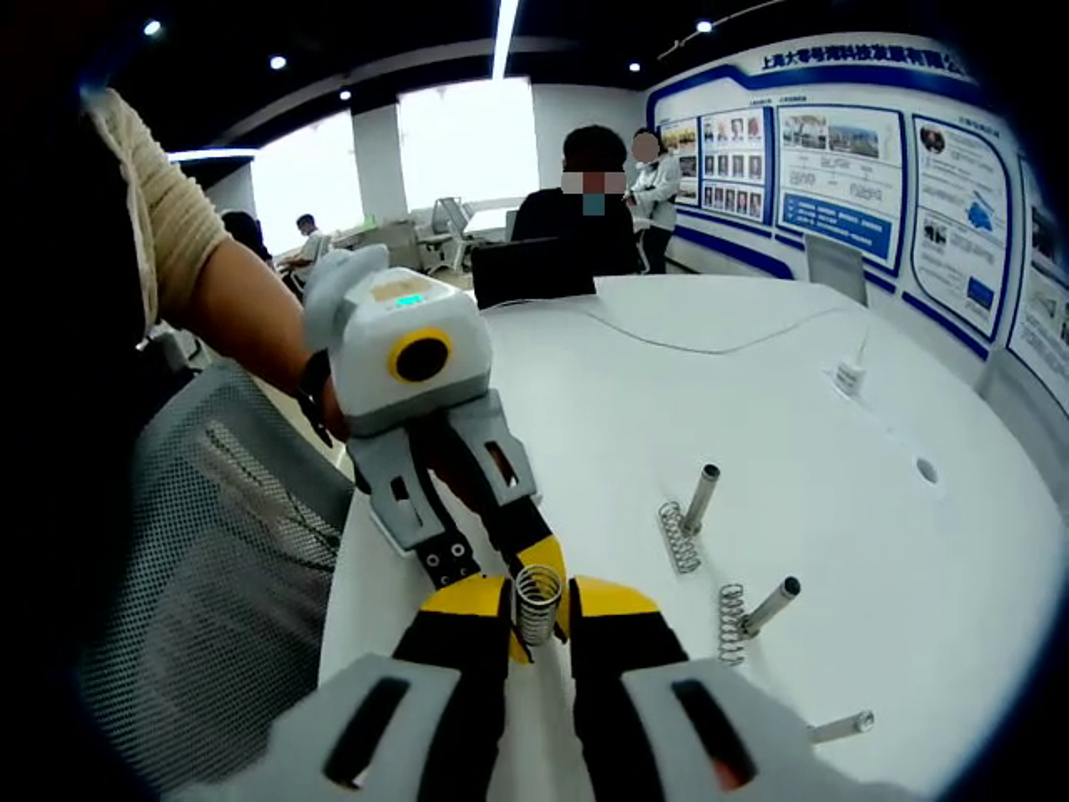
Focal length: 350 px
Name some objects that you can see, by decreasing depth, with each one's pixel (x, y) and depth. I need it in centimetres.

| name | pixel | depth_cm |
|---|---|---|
| gray mesh chair | [433, 241] | 390.7 |
| black laptop | [548, 268] | 58.6 |
| metal rod | [709, 477] | 18.9 |
| metal rod | [789, 588] | 12.3 |

